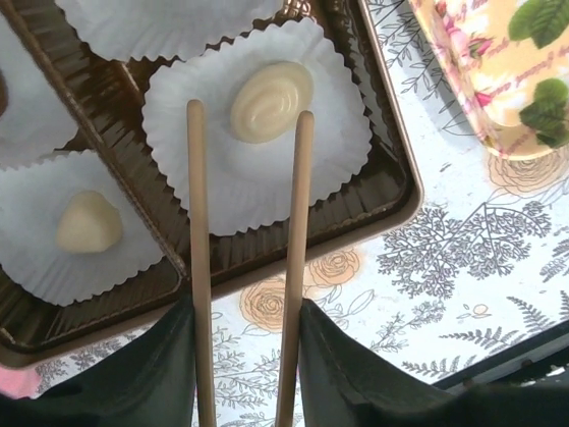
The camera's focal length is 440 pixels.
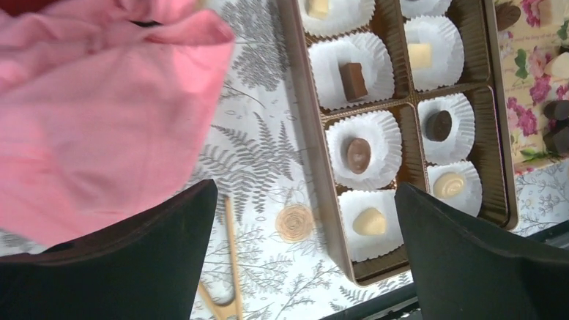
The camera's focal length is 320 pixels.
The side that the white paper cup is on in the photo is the right.
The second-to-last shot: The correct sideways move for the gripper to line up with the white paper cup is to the left.
